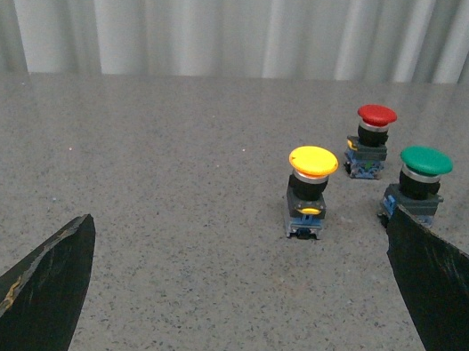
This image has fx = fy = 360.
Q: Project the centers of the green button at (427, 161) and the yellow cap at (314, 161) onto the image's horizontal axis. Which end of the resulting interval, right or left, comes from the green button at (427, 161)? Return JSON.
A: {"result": "right"}
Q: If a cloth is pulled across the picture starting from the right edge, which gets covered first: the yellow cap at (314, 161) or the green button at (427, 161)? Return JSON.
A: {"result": "the green button"}
